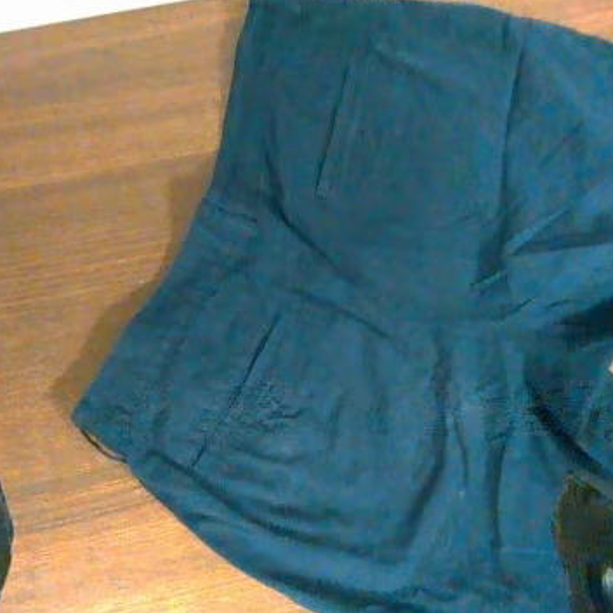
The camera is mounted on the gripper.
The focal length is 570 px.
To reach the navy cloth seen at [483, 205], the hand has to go right.
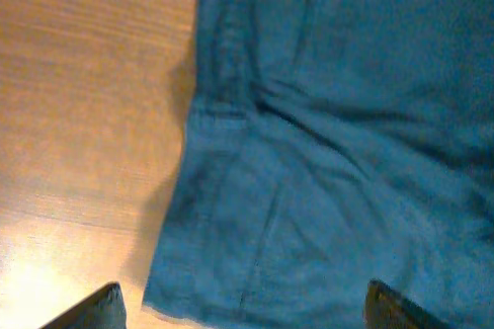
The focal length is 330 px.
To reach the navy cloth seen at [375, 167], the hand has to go right.
